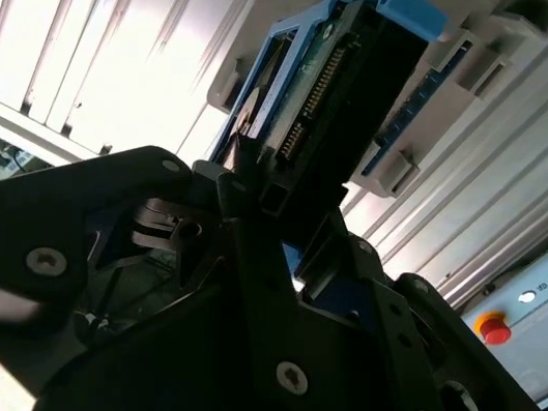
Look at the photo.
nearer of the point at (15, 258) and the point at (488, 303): the point at (15, 258)
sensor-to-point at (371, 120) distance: 11.7 cm
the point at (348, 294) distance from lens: 10.8 cm
